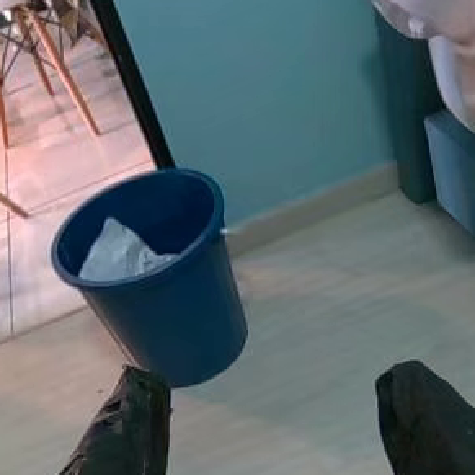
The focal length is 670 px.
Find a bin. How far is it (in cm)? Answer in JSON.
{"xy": [173, 317], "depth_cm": 101.1}
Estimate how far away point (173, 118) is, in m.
1.162
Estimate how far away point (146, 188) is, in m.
1.134
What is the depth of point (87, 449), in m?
0.080
